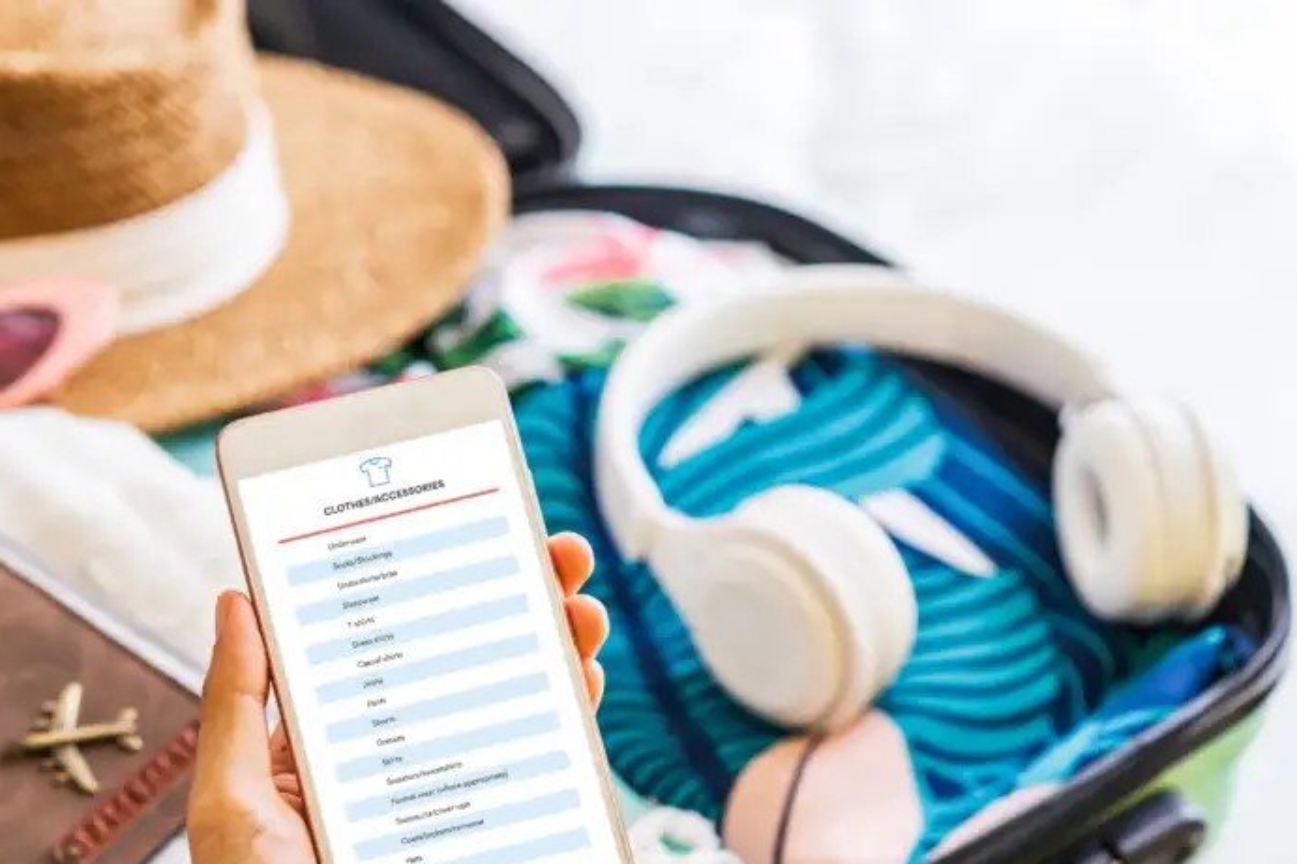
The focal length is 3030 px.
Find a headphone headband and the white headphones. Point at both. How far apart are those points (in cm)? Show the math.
Headphone headband: at (818, 325), depth ≈ 99.1 cm
White headphones: at (833, 561), depth ≈ 84.1 cm
Offset in the image plane ≈ 8.3 cm
Depth offset = 99.1 - 84.1 = 15.0 cm
Straight-line distance = √(offset in the image plane² + depth offset²) = √(8.3² + 15.0²) = 17.1 cm
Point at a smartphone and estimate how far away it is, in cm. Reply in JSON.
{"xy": [432, 686], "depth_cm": 70.3}
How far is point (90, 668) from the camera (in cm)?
83.1
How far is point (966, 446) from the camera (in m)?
0.965
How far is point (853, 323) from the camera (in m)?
0.991
